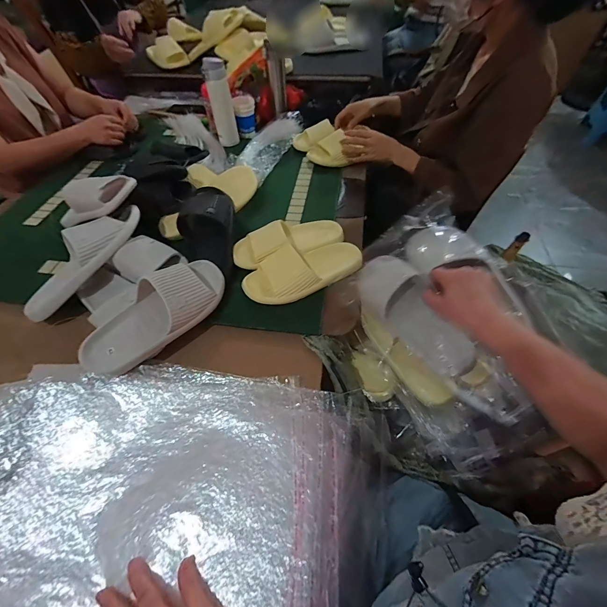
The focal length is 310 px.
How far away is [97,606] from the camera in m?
0.358

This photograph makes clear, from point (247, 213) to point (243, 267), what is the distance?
0.606 feet

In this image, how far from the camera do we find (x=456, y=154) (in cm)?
78.6

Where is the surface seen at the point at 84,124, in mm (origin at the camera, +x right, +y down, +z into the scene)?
(-640, -523, 912)

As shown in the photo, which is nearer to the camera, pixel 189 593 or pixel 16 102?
pixel 189 593

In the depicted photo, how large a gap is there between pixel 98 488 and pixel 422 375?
0.521m

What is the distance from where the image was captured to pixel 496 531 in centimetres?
41.0

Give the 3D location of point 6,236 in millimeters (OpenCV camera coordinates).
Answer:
(-700, -157, 735)

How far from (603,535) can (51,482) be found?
592 mm

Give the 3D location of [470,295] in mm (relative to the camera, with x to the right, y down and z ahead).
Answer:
(238, -11, 444)

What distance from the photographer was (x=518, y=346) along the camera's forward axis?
40.8 centimetres

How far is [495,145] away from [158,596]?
38.04 inches

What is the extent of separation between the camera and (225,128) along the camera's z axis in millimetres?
986

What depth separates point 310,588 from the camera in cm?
36.0

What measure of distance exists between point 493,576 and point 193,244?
653 mm

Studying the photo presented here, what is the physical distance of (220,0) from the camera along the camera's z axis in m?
2.025

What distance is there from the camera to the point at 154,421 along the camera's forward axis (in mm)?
473

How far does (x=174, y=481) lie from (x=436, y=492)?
420mm

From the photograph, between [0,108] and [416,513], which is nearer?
[416,513]

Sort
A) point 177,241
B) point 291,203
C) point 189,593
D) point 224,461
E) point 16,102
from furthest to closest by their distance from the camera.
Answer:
point 16,102, point 291,203, point 177,241, point 224,461, point 189,593

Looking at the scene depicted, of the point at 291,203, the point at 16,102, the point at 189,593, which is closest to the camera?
the point at 189,593

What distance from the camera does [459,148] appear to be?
77.0 centimetres

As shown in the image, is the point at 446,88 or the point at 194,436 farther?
the point at 446,88
